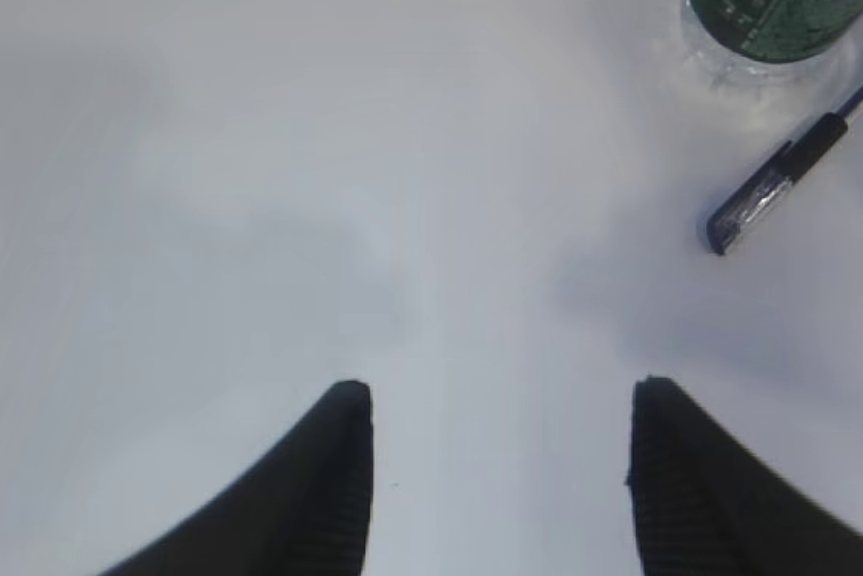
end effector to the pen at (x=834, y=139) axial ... 7.0 inches
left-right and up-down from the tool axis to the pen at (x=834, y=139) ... 5.0 inches to the right, then 0.2 inches up
